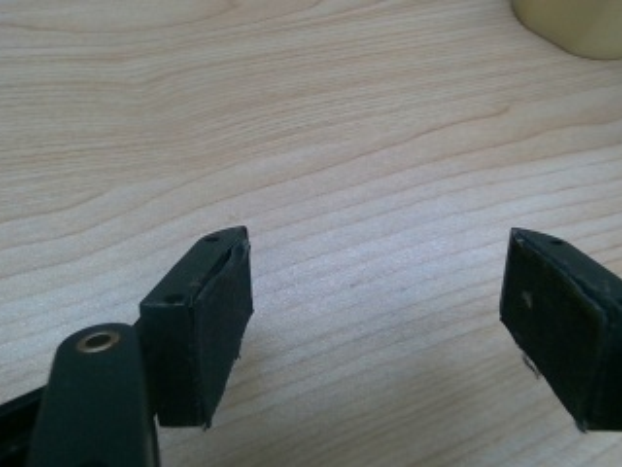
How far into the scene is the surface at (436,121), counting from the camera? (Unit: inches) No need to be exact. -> 7 inches
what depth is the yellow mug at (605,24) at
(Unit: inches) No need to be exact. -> 7 inches
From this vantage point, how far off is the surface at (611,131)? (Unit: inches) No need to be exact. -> 7 inches
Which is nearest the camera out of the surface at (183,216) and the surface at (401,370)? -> The surface at (401,370)
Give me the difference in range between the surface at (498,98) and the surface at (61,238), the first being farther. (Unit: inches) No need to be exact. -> 2 inches
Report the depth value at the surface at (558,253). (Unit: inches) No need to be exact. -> 3 inches
